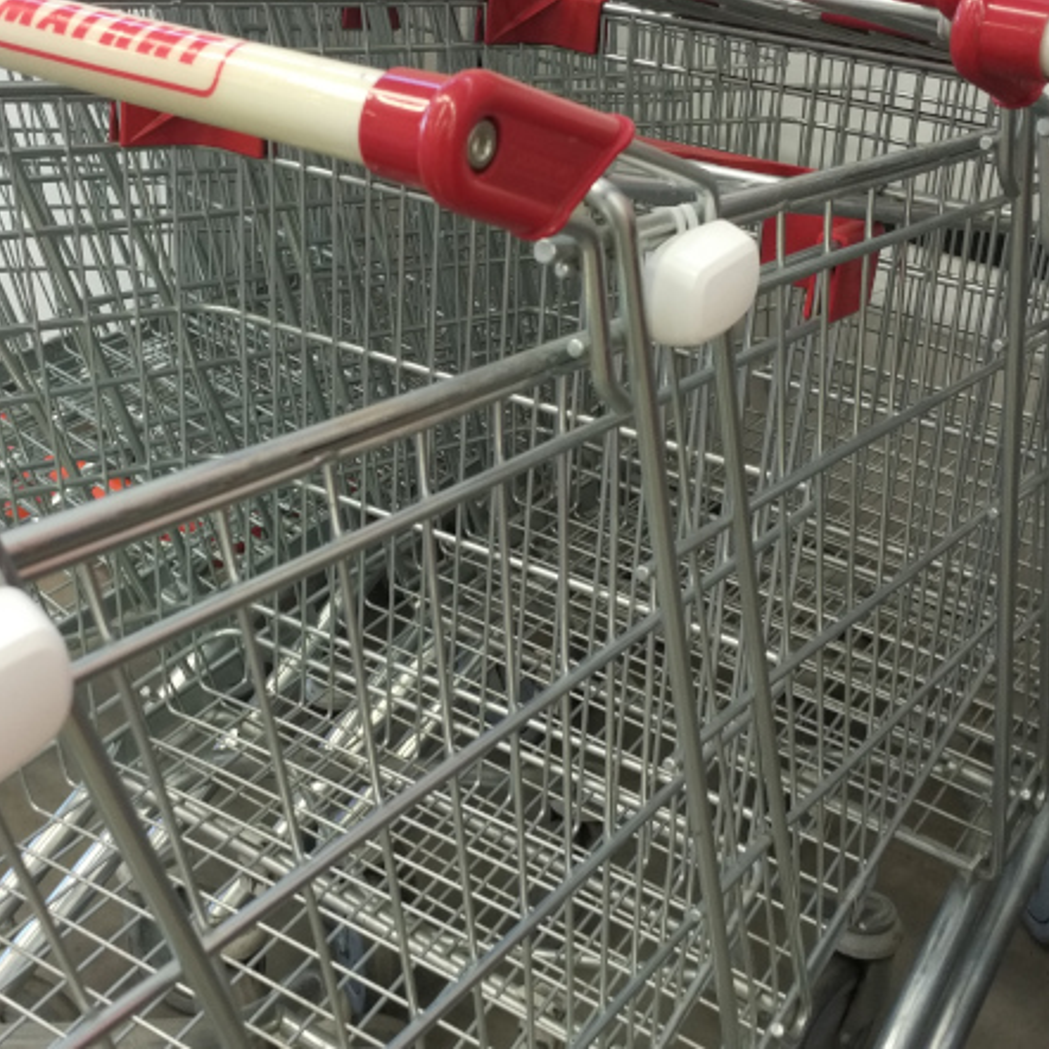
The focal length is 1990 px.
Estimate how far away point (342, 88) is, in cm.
68.5
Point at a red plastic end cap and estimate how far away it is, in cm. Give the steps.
Pixel: (492, 136)
Endpoints: (361, 119), (604, 169)
Apparent span = sqrt((604 - 361)**2 + (169 - 119)**2) = 248 px
Physical span ~ 8.3 cm
Depth = focal length * physical span / apparent span = 1990 * 8.3 / 248 = 66.6 cm
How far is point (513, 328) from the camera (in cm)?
150.3
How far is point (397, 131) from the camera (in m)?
0.665
